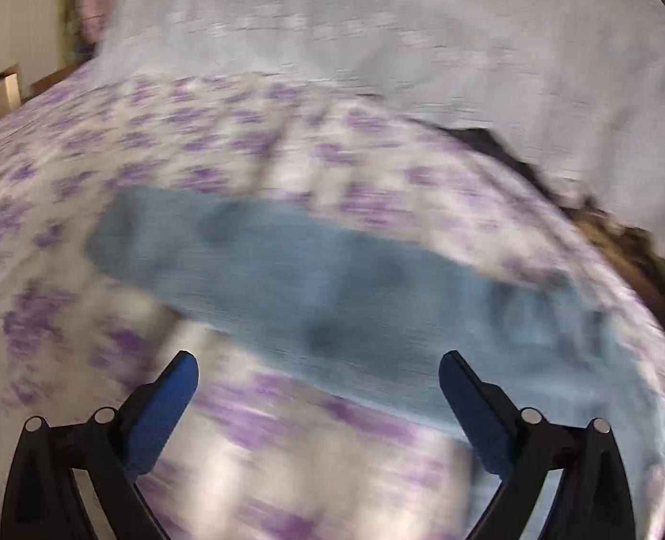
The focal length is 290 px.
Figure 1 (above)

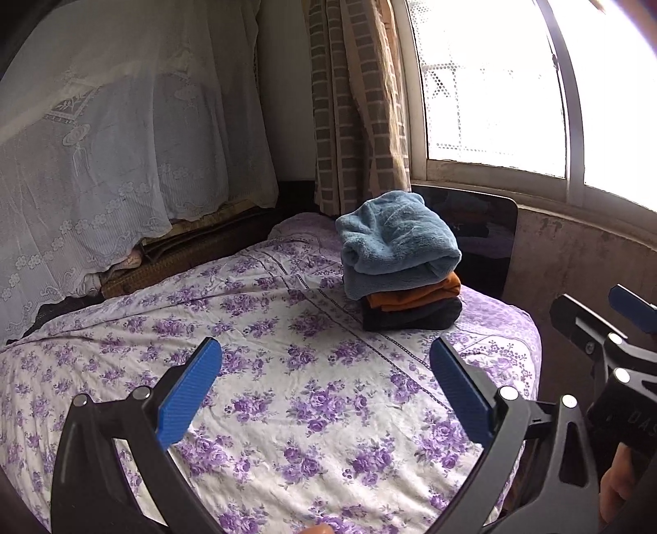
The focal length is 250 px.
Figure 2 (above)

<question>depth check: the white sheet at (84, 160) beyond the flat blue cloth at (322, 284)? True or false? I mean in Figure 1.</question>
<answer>True.</answer>
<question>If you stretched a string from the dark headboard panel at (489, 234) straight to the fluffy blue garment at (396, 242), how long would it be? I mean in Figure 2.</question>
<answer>roughly 40.8 centimeters</answer>
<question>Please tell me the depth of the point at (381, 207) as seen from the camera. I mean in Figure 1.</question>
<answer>It's about 26.9 centimeters away.</answer>
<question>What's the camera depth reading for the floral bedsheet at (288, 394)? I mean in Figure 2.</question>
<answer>30.0 centimeters, roughly.</answer>
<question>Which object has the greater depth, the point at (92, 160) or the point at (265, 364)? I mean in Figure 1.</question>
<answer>Looks like the point at (92, 160).</answer>
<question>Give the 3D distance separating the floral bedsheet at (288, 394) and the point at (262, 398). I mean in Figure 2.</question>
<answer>Just about 3.5 centimeters.</answer>
